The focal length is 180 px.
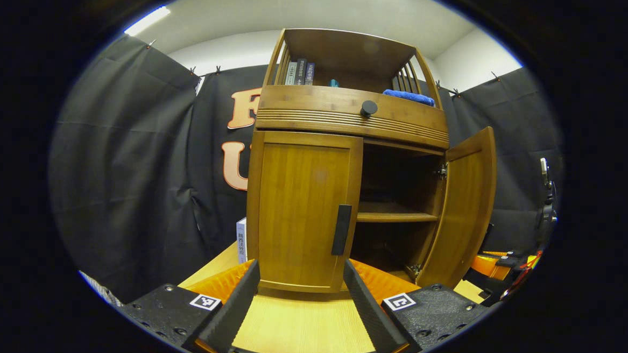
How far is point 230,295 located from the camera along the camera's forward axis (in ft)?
0.246

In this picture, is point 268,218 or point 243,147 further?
point 243,147

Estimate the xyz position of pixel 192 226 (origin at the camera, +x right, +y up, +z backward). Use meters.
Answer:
(-0.796, -0.379, -0.890)

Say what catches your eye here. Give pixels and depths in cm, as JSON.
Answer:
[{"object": "book", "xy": [241, 239], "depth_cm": 62.6}, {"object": "blue cloth", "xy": [407, 96], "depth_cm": 43.1}, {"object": "drawer knob", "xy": [368, 108], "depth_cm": 36.9}, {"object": "inner shelf", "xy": [396, 217], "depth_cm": 43.9}, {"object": "black vertical handle", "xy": [341, 228], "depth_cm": 38.2}, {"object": "wooden shoe cabinet", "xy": [347, 116], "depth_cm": 41.2}]

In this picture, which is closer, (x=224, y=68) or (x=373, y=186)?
(x=373, y=186)

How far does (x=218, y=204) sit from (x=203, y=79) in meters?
1.131

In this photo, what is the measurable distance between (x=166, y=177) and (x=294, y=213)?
34.97 inches

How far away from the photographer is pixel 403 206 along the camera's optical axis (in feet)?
2.042

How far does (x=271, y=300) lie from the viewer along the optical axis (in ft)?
1.467

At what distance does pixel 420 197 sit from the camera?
53.8 cm

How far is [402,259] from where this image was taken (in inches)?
23.20

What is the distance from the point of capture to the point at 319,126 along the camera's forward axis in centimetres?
41.1

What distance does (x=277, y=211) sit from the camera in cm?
41.9

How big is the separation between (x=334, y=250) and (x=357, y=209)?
0.129 meters

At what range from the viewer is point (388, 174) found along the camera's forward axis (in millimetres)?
764

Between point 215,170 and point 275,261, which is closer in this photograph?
point 275,261

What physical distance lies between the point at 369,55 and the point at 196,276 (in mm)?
1323

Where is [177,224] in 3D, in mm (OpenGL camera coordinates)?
(-846, -338, -785)
